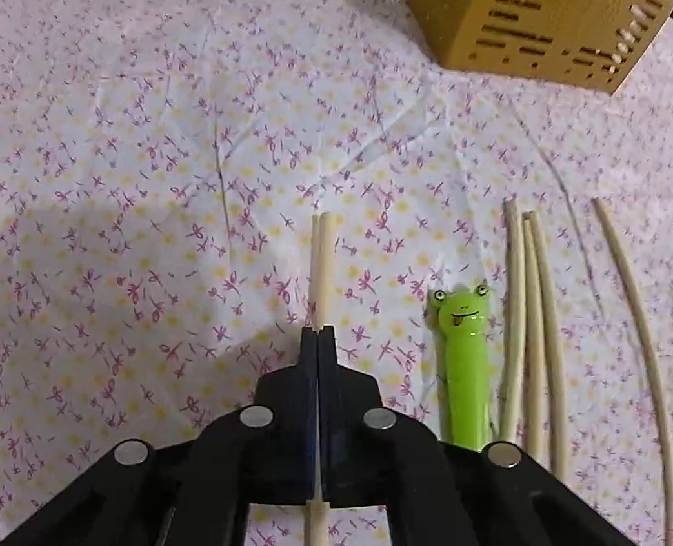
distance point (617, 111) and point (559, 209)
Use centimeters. Looks like 13 centimeters.
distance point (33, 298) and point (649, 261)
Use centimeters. Looks like 30 centimeters.
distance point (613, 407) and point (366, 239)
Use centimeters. Looks like 14 centimeters.
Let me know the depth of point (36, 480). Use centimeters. Around 11 centimeters.
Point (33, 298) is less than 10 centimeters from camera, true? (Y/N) N
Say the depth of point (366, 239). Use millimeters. I'd estimate 157 millimeters.
